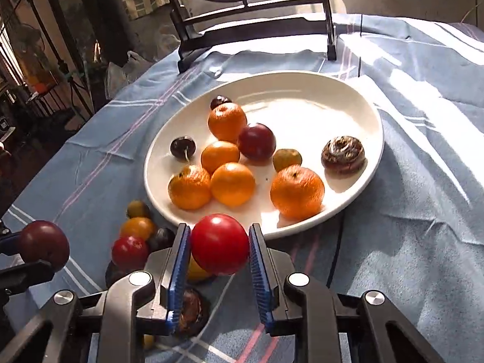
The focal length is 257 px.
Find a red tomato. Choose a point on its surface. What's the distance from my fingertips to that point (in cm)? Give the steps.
Where the fingertips would meet: pixel (222, 237), depth ≈ 12.9 cm
Red tomato: pixel (219, 244), depth ≈ 11.5 cm
Forward = object depth - fingertip depth = 11.5 - 12.9 = -1.4 cm
Right of the fingertips ≈ -0.1 cm
Down from the fingertips ≈ 0.0 cm
Total distance = sqrt(forward^2 + right^2 + down^2) = sqrt((-1.4)^2 + (-0.1)^2 + 0.0^2) = 1.4 cm
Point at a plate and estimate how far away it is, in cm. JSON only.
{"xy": [377, 132], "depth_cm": 20.8}
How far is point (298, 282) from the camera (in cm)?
7.7
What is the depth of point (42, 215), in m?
0.334
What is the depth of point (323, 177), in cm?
22.3
